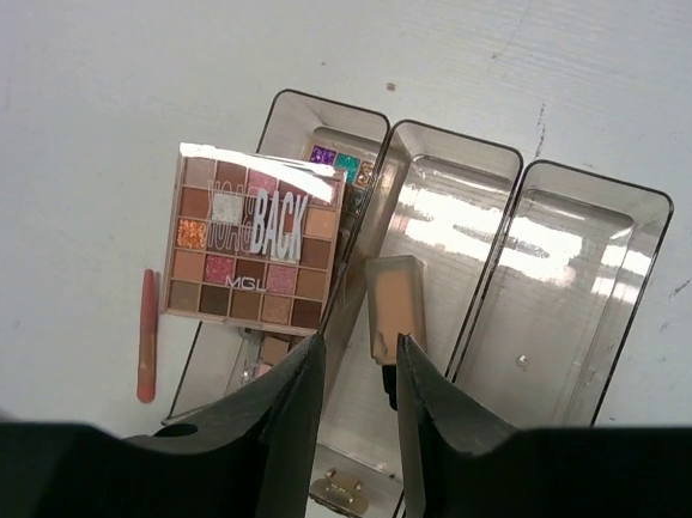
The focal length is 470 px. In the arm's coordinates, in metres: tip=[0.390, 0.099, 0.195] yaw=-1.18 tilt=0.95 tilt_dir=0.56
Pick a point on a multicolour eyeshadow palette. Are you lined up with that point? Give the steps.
Multicolour eyeshadow palette: pixel (255, 218)
Where the gripper would land if it went straight down: (430, 330)
Offset right in the picture ≈ -0.100 m
Offset up in the picture ≈ 0.068 m
Picture right, in the arm's axes = (cos(yaw), sin(yaw)) = (cos(-1.18), sin(-1.18)) = (0.381, -0.925)
Picture up, in the arm's axes = (-sin(yaw), cos(yaw)) = (0.925, 0.381)
Move = offset right × picture right + offset up × picture up = -0.100 × (0.381, -0.925) + 0.068 × (0.925, 0.381) = (0.025, 0.118) m
Goal = tip + move = (0.390, 0.099) + (0.025, 0.118) = (0.415, 0.217) m
Length of the move = √(0.025² + 0.118²) = 0.121 m
Lined up (within 0.02 m)? 0.121 ≥ 0.02, so no
